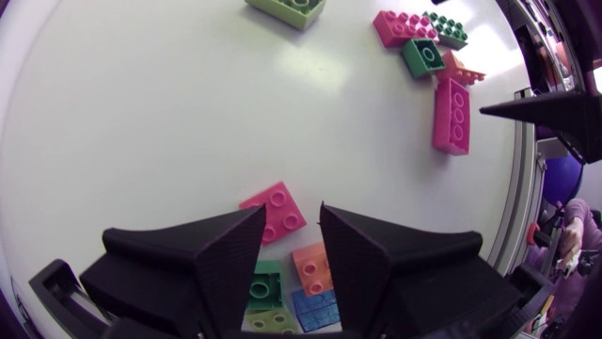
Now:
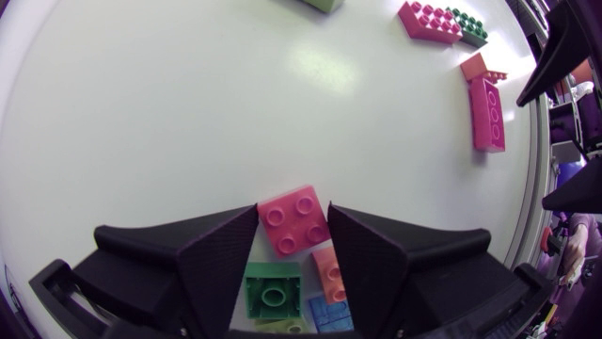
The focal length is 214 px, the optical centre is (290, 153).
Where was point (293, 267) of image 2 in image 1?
[274, 264]
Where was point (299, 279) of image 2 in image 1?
[279, 274]
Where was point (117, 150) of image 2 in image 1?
[115, 164]
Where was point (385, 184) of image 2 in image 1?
[356, 187]
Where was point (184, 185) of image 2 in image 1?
[178, 194]
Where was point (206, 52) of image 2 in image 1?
[191, 72]
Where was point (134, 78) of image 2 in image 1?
[126, 97]
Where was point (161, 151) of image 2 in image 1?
[155, 164]
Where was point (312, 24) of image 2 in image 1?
[288, 42]
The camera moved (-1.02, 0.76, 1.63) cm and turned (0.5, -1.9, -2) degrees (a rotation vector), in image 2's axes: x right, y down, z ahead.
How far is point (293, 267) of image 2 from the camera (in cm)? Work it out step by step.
Same point in image 1: (274, 264)
Lens distortion: too large to triangulate
Depth by eye ≈ 11.0 cm
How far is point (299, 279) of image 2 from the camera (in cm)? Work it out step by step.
Same point in image 1: (279, 274)
Lens distortion: too large to triangulate
Depth by eye ≈ 9.9 cm
